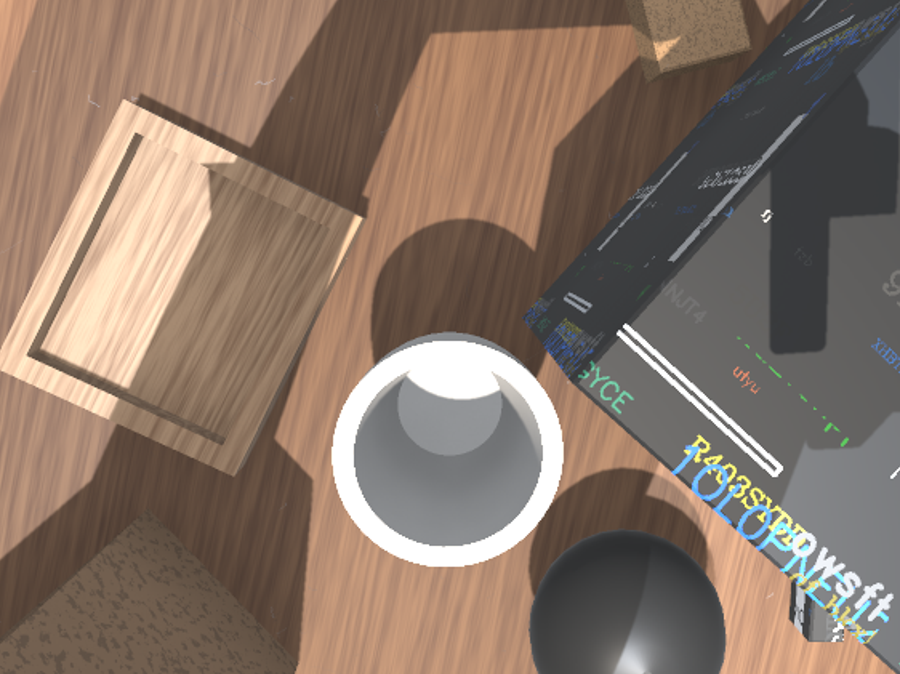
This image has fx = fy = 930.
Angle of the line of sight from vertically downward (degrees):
7
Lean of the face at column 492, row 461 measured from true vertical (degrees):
9
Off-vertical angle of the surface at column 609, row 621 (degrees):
54
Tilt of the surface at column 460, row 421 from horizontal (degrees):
0
